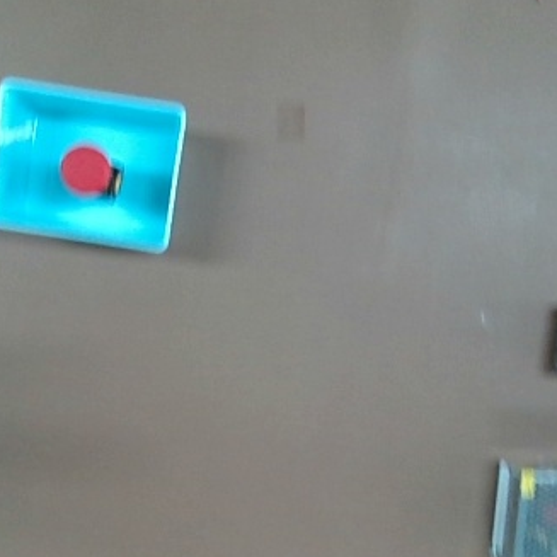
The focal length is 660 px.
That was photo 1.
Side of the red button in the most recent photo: left.
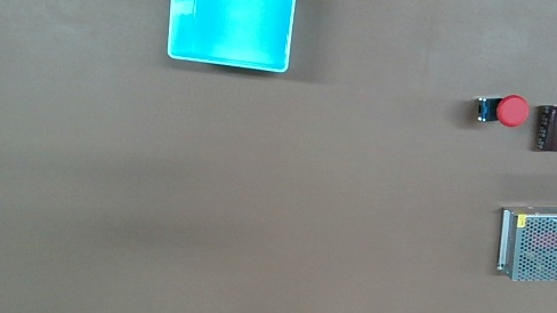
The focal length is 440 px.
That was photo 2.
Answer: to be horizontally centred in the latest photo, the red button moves left.
